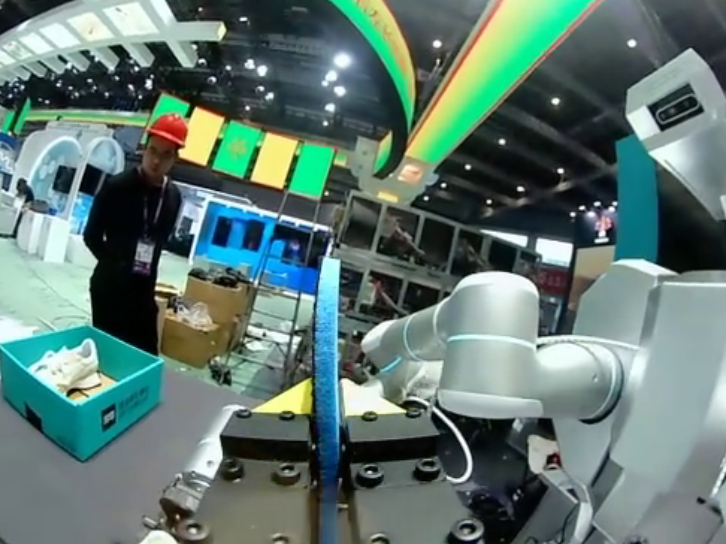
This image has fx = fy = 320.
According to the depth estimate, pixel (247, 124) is 635 centimeters from the camera.
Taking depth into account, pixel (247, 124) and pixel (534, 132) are 631 centimeters apart.
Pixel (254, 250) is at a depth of 603 centimeters.
